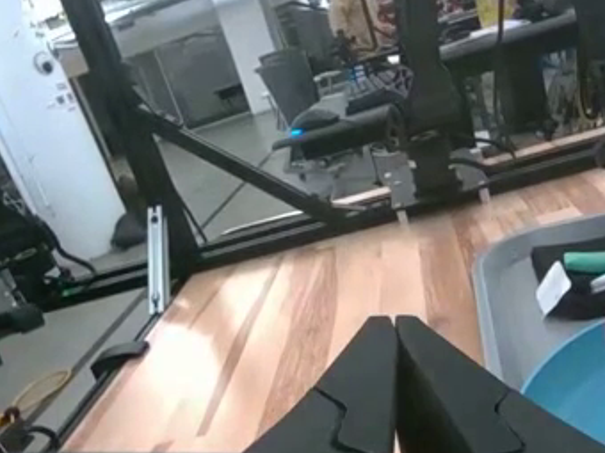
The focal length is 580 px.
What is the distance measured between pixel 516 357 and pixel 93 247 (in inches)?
166.97

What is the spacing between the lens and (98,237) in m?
4.292

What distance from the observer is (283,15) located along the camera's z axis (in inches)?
193.95

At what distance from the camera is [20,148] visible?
395.8 cm

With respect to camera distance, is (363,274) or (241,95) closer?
(363,274)

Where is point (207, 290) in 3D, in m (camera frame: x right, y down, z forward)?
(-0.122, 0.083, 0.753)

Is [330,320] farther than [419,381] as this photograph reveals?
Yes

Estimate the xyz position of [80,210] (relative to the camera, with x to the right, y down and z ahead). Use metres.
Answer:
(-1.567, -0.111, 4.194)

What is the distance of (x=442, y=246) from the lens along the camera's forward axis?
2.090ft

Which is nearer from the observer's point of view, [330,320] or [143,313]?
[330,320]

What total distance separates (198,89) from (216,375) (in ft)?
15.531

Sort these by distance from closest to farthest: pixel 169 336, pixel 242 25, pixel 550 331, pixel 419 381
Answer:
pixel 419 381, pixel 550 331, pixel 169 336, pixel 242 25

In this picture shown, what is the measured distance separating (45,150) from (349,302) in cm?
391.3

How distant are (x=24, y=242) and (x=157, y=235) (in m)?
0.226

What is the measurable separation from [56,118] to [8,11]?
2.318ft

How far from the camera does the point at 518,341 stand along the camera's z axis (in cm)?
41.5

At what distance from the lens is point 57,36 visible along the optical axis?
161.82 inches

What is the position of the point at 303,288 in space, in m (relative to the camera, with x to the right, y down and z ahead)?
(0.002, 0.071, 0.652)

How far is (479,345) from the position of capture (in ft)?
1.413

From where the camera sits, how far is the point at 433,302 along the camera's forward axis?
0.520m

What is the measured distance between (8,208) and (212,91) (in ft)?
14.325

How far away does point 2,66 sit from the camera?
383.6 centimetres

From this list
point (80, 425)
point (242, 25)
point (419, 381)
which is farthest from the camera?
point (242, 25)
